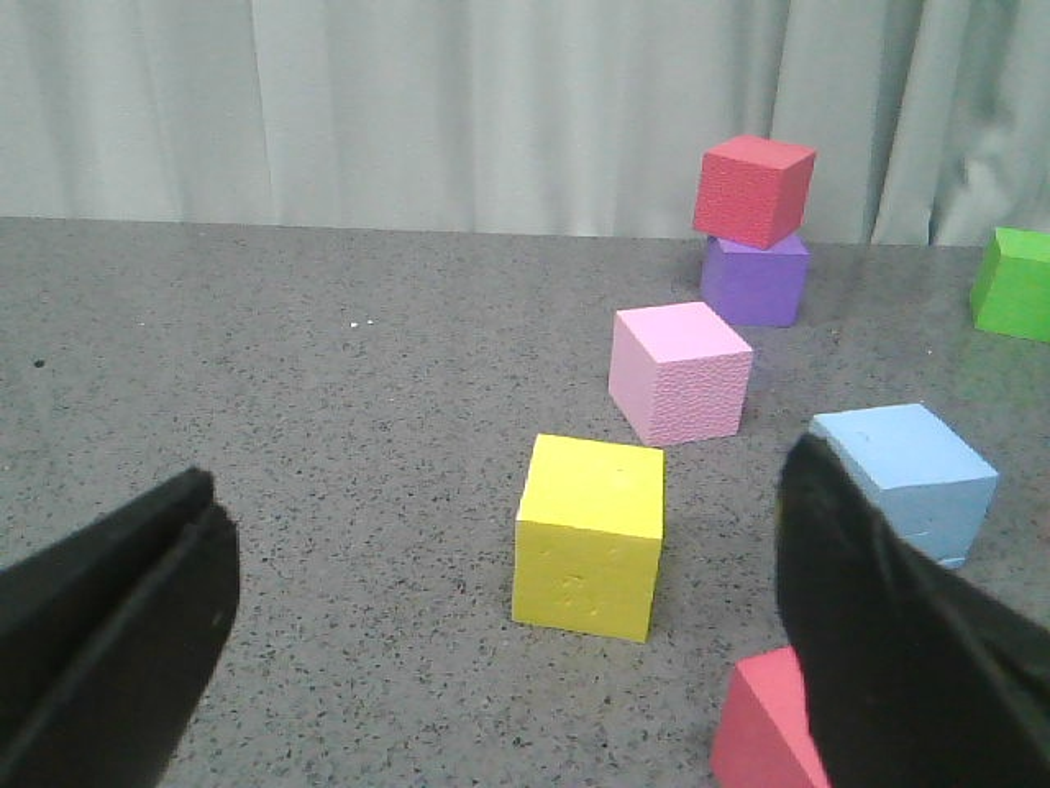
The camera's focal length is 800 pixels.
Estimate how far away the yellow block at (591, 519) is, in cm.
35.1
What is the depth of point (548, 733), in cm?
31.5
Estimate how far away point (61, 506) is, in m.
0.417
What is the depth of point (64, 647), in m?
0.068
